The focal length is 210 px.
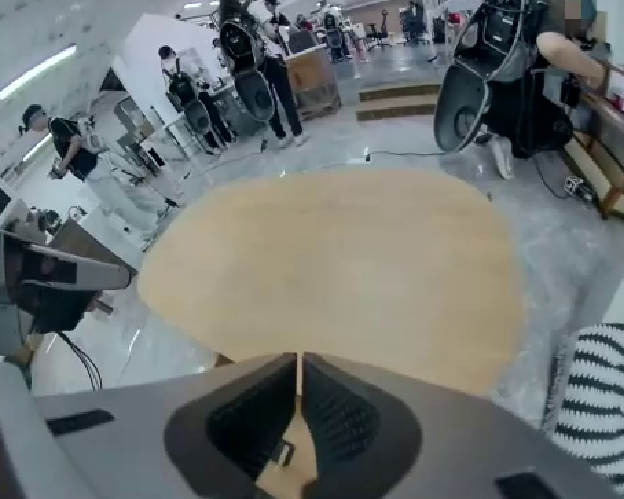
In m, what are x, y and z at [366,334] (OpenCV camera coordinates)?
(0.075, 0.116, 0.269)

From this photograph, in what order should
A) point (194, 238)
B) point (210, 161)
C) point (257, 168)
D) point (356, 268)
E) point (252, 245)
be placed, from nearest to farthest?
point (356, 268), point (252, 245), point (194, 238), point (257, 168), point (210, 161)

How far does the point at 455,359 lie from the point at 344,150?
158.8cm

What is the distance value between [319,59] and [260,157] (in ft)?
3.869

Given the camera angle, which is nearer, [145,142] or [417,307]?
[417,307]

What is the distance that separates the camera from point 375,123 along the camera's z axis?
5.464 feet

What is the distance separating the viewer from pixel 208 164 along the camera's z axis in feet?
8.583

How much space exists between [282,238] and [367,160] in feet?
3.759

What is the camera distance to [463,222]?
1.057ft

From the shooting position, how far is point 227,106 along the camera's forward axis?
2410mm

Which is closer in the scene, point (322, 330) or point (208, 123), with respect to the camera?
point (322, 330)

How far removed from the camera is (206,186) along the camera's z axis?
6.810 ft

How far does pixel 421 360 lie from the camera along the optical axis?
225mm

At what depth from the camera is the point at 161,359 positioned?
858 millimetres

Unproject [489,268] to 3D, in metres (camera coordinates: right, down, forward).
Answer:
(0.266, 0.027, 0.260)

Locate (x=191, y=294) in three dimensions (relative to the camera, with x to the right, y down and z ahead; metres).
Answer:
(-0.275, 0.104, 0.427)

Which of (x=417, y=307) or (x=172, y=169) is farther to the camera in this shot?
(x=172, y=169)

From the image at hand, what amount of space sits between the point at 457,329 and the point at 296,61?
2.470 m

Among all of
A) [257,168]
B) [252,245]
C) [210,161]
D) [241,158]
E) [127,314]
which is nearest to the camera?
[252,245]

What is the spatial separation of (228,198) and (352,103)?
2319 millimetres

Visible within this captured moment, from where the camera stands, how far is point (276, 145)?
207.9 cm

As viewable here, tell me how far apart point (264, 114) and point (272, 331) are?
1.964 meters

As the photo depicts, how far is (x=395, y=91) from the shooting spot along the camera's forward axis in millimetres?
1684
